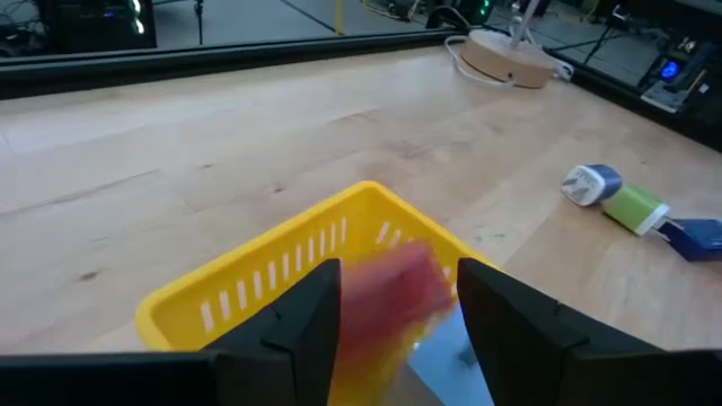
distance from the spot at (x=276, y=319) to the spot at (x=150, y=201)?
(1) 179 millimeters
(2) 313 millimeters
(1) 179 millimeters
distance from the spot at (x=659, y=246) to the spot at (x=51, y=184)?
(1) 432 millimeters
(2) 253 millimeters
(1) 432 millimeters
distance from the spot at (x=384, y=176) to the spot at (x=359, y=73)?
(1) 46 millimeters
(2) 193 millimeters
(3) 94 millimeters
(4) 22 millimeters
(2) 193 millimeters
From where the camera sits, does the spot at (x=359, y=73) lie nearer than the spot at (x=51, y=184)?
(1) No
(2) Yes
(1) No
